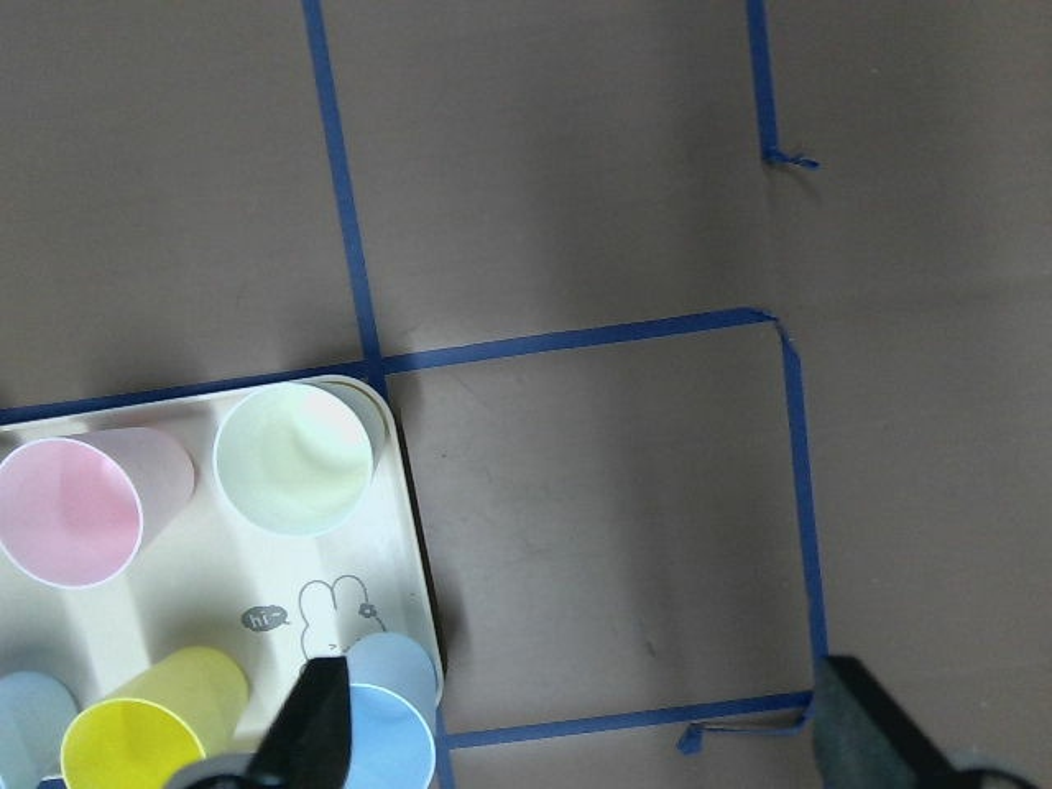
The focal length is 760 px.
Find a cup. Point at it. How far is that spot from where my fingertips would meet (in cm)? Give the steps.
Where the fingertips would meet: at (589, 671), depth ≈ 16.0 cm
Cup: at (86, 500), depth ≈ 42.7 cm
Forward = object depth − fingertip depth = 42.7 − 16.0 = 26.7 cm
Right of the fingertips ≈ -26.1 cm
Down from the fingertips ≈ 0.0 cm
Straight-line distance = √(forward² + right² + down²) = √(26.7² + (-26.1)² + 0.0²) = 37.3 cm
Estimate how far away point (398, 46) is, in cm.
41.9
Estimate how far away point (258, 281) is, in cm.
43.8
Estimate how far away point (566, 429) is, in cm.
44.8
